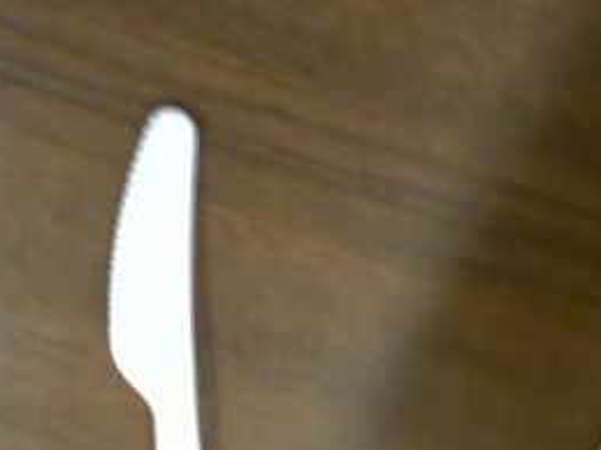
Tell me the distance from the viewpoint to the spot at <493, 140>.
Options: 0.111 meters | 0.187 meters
0.187 meters
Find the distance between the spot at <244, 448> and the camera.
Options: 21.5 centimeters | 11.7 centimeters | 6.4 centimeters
21.5 centimeters
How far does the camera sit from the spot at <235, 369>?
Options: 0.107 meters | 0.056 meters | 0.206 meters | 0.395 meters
0.206 meters
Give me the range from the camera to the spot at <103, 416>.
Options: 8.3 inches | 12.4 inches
8.3 inches
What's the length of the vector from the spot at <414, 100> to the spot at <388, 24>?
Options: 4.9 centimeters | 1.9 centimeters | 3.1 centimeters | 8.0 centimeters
1.9 centimeters
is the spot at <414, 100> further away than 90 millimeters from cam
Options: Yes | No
Yes
